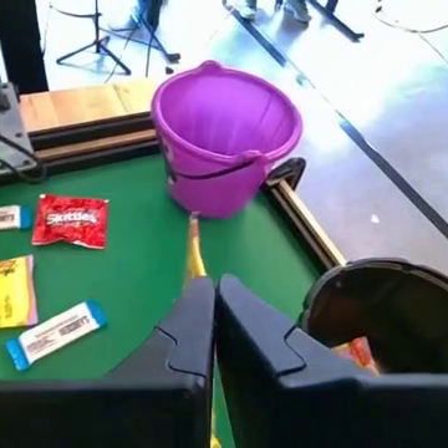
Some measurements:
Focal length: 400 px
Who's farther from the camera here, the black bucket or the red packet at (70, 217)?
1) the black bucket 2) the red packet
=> 2) the red packet
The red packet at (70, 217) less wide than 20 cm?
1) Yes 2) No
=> 1) Yes
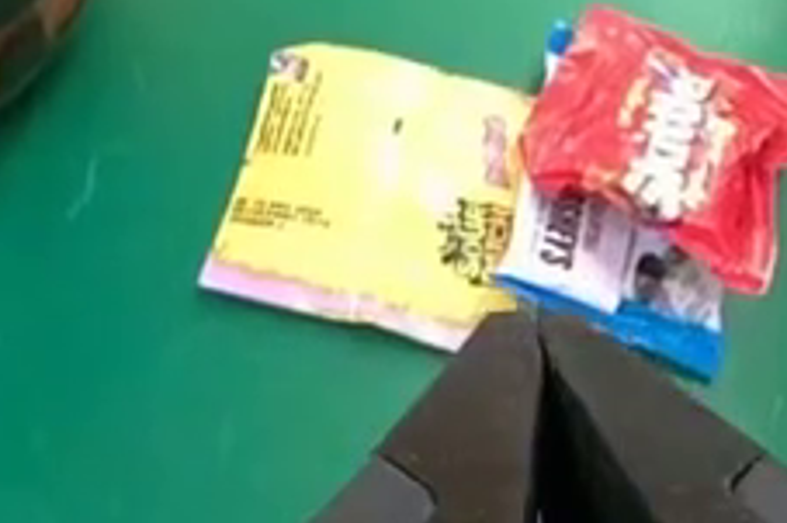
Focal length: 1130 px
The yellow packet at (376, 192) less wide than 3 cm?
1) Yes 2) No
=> 2) No
